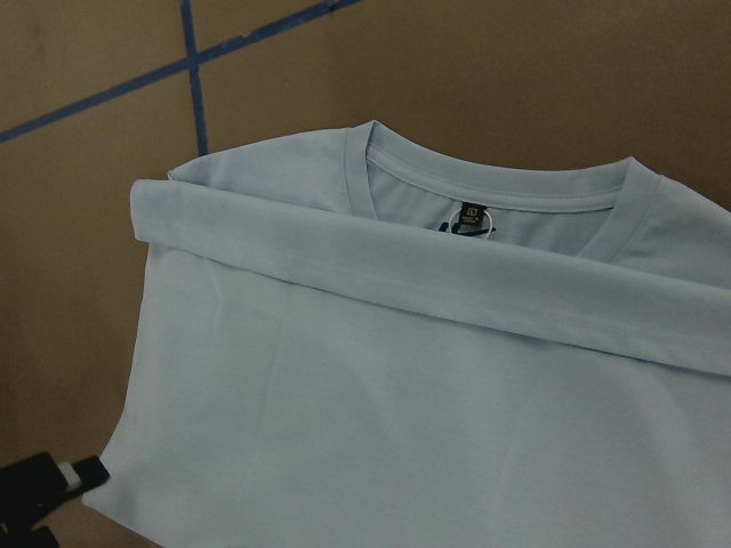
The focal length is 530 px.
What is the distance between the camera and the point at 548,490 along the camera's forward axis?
0.308 meters

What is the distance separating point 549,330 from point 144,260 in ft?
1.060

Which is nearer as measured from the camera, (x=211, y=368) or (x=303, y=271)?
(x=303, y=271)

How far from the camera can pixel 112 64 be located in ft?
1.501

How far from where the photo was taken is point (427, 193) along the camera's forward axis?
0.345m

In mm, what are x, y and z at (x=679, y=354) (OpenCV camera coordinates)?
(167, 44, 283)

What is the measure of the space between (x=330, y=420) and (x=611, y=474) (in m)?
0.178

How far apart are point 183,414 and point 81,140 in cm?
26.0

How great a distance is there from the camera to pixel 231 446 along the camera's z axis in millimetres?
397

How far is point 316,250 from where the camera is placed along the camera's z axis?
371mm

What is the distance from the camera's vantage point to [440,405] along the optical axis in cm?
33.8

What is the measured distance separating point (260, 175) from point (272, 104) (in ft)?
0.174

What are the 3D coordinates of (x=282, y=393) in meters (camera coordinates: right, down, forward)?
(-0.061, 0.088, 0.384)

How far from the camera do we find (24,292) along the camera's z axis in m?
0.493

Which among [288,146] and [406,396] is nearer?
[406,396]

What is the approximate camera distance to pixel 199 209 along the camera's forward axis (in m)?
0.402

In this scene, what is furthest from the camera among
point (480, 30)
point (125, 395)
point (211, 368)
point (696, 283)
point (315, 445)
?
point (125, 395)

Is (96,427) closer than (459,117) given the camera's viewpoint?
No

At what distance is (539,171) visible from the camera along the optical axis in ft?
1.038

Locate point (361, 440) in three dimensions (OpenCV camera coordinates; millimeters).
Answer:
(-4, 114, 358)

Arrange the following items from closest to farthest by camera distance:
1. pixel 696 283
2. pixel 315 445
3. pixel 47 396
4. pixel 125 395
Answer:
pixel 696 283
pixel 315 445
pixel 125 395
pixel 47 396

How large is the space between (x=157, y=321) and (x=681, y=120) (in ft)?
1.284

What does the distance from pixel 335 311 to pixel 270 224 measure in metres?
0.080
